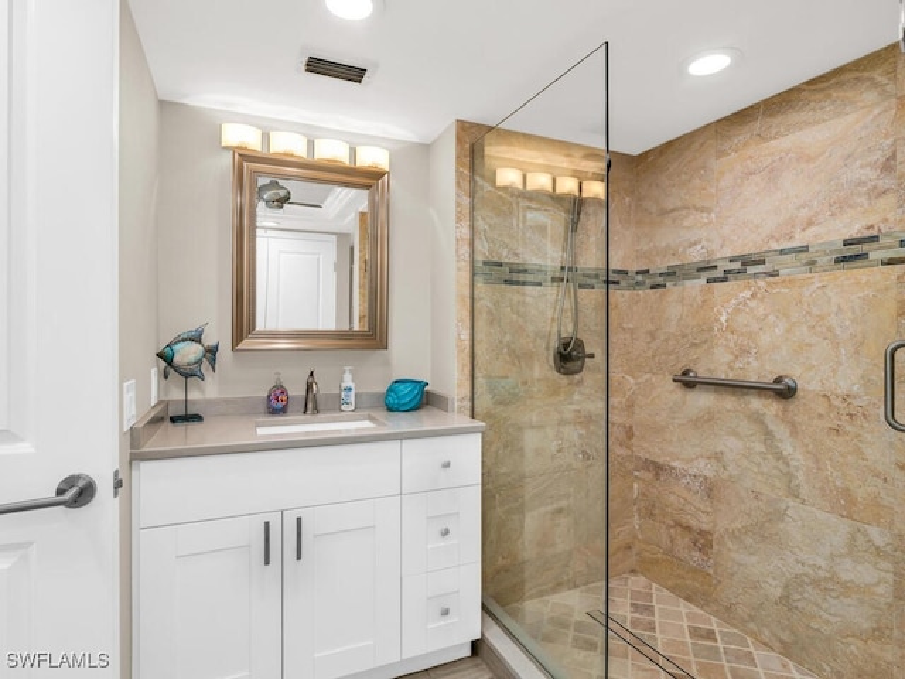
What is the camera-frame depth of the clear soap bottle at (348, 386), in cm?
228.5
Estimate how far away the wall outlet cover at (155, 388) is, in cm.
195.0
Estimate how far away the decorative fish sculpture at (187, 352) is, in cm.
199.1
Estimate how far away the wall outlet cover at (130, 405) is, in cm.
145.5
